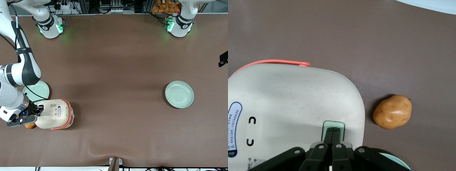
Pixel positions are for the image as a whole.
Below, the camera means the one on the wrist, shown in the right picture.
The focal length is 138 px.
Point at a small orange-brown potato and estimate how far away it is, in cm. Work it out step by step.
Position in the image: (392, 112)
Opposite edges: (375, 122), (411, 103)
Size in the image = √((411 − 375)² + (122 − 103)²) = 41 px
Real size ≈ 9.1 cm
Distance = focal length × real size ÷ size in the image = 138 × 9.1 ÷ 41 = 30.6 cm
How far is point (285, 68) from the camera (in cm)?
16.9
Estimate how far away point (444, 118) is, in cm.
35.0
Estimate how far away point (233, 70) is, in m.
0.337
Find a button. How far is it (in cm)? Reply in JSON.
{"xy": [333, 126], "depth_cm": 15.6}
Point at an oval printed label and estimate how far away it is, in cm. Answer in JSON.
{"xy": [233, 129], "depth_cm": 15.4}
